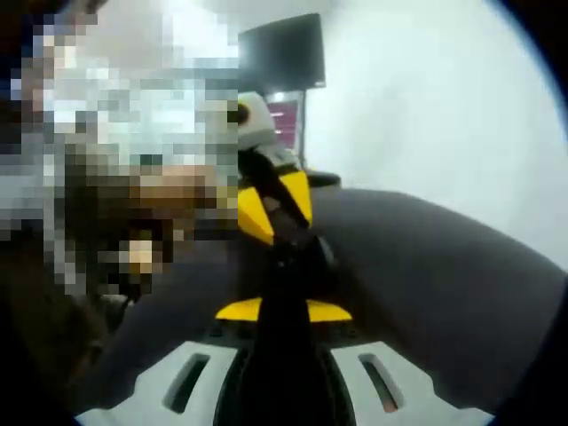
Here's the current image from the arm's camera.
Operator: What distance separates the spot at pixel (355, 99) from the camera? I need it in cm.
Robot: I'd estimate 84.7 cm.
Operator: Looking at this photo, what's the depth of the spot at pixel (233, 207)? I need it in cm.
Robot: 13.1 cm or so.
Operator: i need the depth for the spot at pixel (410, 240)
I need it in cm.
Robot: Looks like 23.1 cm.
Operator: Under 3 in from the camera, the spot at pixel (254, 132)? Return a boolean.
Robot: false
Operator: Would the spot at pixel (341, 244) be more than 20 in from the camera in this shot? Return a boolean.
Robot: false
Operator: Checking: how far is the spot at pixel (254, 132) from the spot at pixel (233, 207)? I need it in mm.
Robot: Roughly 100 mm.
